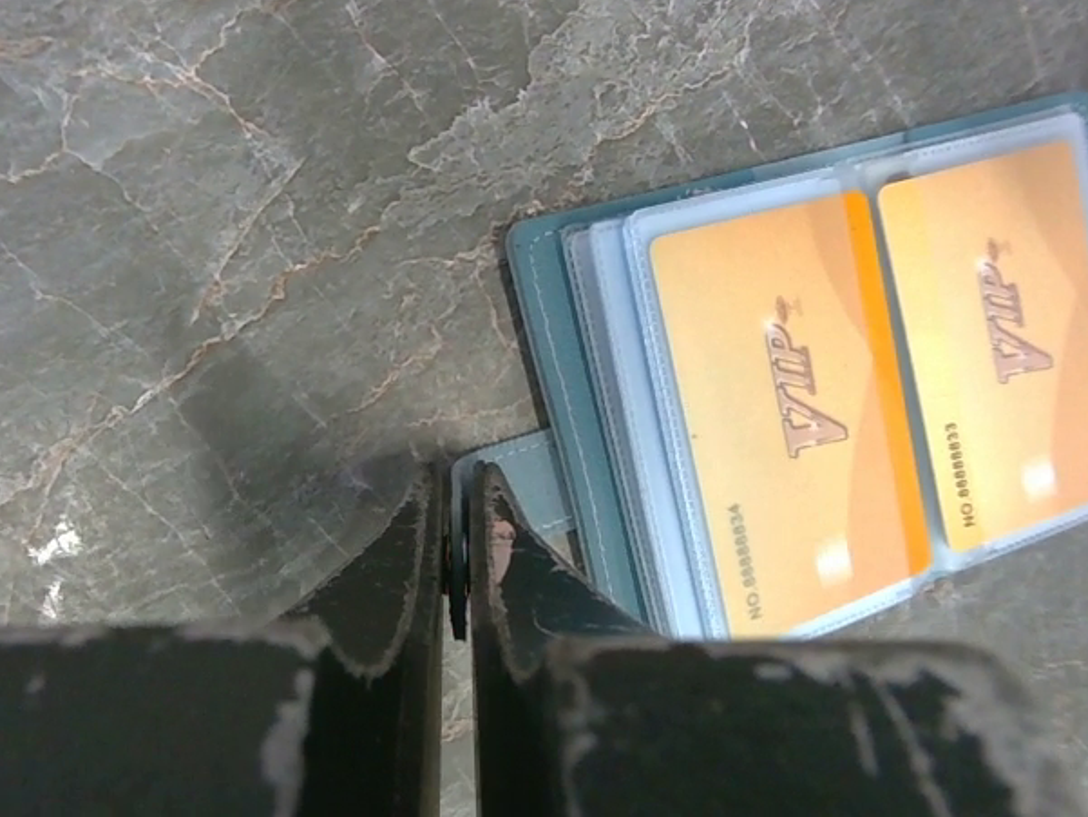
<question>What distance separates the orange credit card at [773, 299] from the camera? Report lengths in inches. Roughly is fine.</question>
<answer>The range from the camera to the orange credit card at [773, 299] is 6 inches.</answer>
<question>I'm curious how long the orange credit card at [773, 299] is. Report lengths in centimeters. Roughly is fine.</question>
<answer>The span of the orange credit card at [773, 299] along its longest direction is 9 centimeters.</answer>
